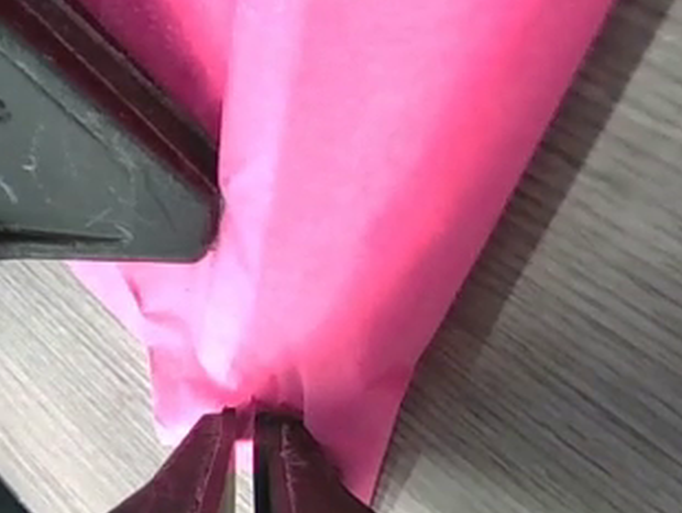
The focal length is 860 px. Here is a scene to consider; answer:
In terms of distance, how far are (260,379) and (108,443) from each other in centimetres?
10.2

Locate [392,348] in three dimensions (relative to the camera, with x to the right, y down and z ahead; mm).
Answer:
(7, 13, 121)

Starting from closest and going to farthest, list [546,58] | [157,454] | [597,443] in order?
[546,58]
[597,443]
[157,454]

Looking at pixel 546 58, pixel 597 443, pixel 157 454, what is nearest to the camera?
pixel 546 58

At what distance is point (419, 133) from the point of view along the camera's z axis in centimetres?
10.0

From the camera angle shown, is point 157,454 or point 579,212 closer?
point 579,212

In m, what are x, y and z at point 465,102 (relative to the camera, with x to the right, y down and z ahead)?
(0.013, -0.016, 0.096)

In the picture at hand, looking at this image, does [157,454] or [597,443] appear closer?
[597,443]

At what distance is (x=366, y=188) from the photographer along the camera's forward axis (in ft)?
0.353

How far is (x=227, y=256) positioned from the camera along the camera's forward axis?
13.0 cm

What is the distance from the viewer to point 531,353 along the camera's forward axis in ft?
0.370

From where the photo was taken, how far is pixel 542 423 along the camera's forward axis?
0.116 meters

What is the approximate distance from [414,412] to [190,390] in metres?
0.045

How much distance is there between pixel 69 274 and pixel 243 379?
7.5cm

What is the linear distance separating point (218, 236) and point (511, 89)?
5.5cm

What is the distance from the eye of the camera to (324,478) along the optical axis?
0.107 metres

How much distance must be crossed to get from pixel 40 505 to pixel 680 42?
10.44 inches

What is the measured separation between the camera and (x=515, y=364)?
11.5 centimetres

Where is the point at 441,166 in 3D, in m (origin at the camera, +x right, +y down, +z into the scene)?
(0.011, -0.010, 0.101)

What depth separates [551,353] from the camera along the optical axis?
0.111 metres

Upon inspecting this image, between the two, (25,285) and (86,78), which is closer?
(86,78)

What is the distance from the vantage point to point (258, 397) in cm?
14.0

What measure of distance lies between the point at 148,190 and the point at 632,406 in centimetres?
7.1
